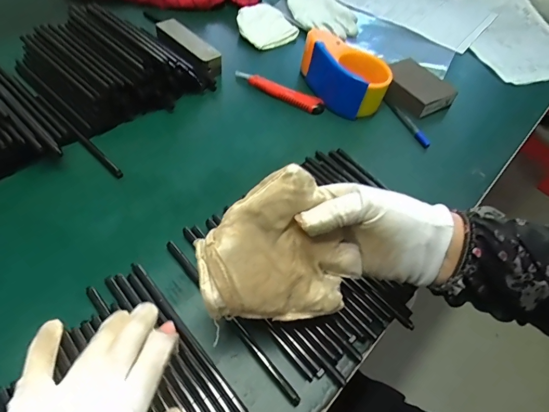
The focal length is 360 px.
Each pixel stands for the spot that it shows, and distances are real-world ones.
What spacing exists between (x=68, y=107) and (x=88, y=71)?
0.051 meters

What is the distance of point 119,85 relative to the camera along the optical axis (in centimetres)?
43.1

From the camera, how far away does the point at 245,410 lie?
263mm

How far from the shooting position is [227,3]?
657mm

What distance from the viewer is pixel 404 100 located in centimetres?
50.9

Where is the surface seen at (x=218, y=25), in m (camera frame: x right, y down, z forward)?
(-0.098, -0.318, 0.642)

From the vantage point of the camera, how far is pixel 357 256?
274 millimetres

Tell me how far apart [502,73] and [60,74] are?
680 millimetres

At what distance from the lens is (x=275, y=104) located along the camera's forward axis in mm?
496

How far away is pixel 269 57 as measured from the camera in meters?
0.600

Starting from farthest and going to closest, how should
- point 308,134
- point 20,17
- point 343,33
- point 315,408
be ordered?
point 20,17
point 343,33
point 308,134
point 315,408

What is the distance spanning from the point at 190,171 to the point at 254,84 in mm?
187

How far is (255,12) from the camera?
60.4 cm

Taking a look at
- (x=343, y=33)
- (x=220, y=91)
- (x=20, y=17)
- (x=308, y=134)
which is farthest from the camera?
(x=20, y=17)

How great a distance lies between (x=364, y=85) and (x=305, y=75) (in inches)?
4.38

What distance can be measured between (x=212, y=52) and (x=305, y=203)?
0.352 m

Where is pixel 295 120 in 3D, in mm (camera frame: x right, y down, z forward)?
(28, -112, 478)

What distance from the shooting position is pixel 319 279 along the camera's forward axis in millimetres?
270

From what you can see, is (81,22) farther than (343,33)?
No

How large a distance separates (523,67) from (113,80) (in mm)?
663

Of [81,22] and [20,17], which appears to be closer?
[81,22]

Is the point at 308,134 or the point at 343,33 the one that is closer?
the point at 308,134

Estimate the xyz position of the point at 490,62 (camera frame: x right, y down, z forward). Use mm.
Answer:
(378, -251, 637)
